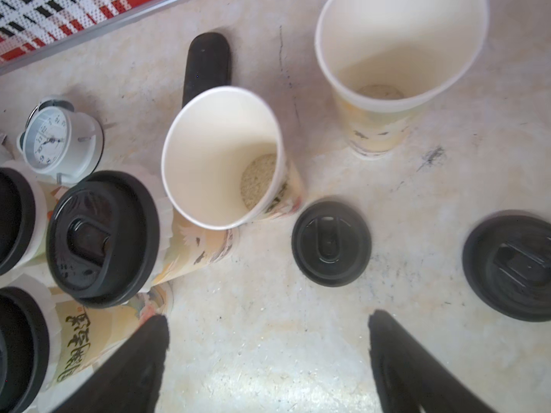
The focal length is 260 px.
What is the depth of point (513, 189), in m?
0.259
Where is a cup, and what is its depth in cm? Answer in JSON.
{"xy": [402, 26], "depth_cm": 17.7}
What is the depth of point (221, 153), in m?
0.238
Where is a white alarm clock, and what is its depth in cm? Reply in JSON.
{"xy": [61, 139], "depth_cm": 41.0}
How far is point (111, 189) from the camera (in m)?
0.174
